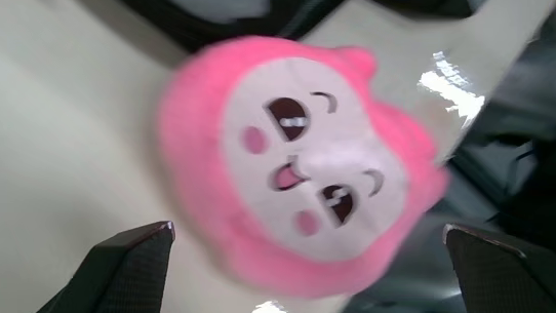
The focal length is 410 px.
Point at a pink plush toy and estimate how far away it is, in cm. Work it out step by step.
Pixel: (305, 175)
Edges: (216, 45), (380, 275)
Span in pixels = √((380 − 216)² + (275 − 45)²) = 282 px
Physical span ≈ 10.9 cm
Depth = focal length × physical span / span in pixels = 410 × 10.9 / 282 = 15.8 cm
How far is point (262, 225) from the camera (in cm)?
14.8
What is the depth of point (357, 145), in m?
0.155
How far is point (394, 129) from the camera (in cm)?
16.5
